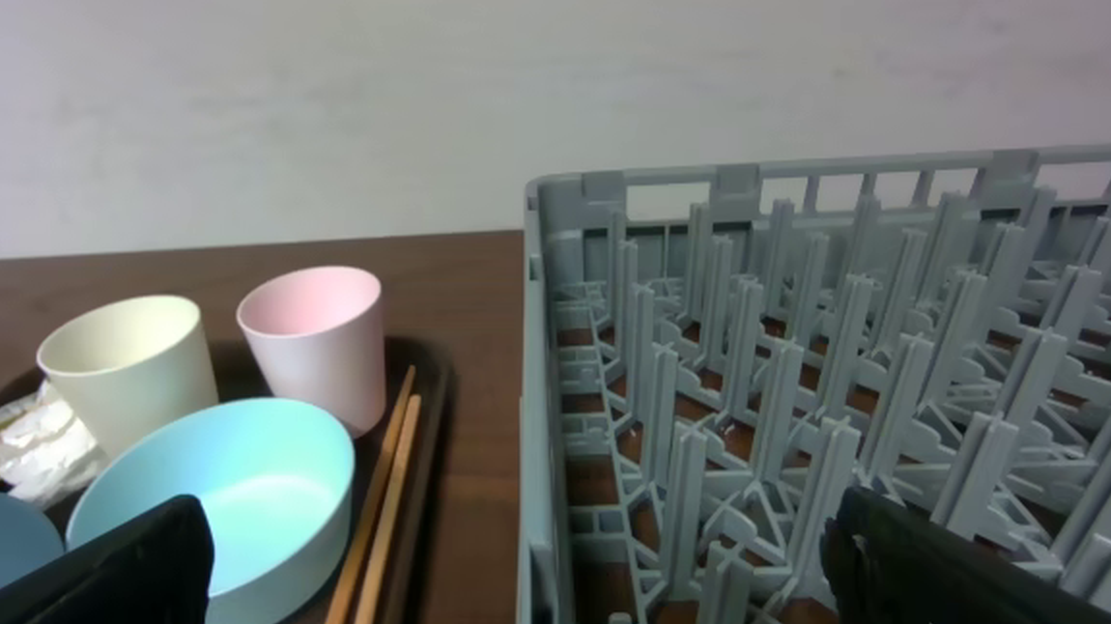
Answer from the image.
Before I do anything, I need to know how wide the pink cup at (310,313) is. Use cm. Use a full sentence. The pink cup at (310,313) is roughly 7 centimetres across.
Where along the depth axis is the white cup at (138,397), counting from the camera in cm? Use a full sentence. The camera sees the white cup at (138,397) at a depth of 31 centimetres.
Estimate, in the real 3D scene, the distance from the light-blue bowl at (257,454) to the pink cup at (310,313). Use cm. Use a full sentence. From the light-blue bowl at (257,454) to the pink cup at (310,313) it is 9 centimetres.
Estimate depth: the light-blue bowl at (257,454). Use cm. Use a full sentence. The z-distance from the camera to the light-blue bowl at (257,454) is 34 centimetres.
